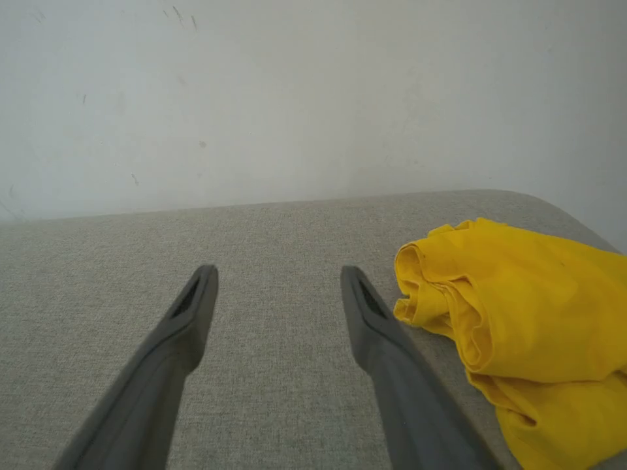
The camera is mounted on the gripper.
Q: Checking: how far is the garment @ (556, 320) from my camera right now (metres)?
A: 0.182 m
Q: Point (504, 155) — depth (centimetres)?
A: 49.9 cm
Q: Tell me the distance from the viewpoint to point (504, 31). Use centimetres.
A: 40.7 cm
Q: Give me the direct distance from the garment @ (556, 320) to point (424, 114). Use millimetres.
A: 349 mm
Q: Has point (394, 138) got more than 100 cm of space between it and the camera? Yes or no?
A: No
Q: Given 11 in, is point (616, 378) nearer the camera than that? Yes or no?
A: Yes
